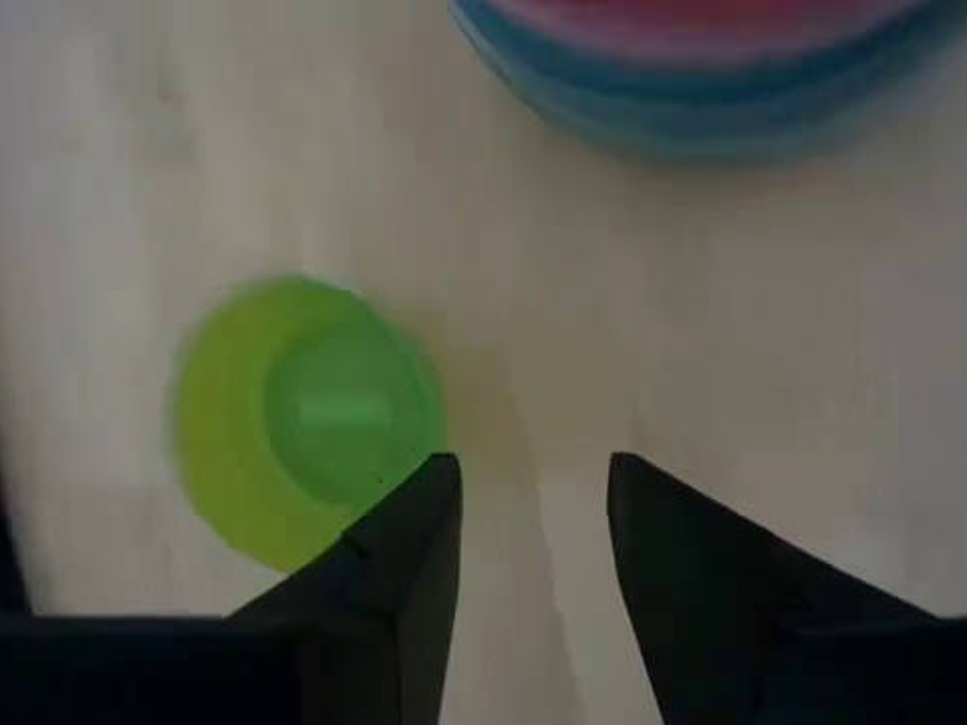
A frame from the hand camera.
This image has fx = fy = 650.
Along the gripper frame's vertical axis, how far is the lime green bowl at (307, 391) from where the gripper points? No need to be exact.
down: 6 cm

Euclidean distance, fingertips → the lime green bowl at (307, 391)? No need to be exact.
22 cm

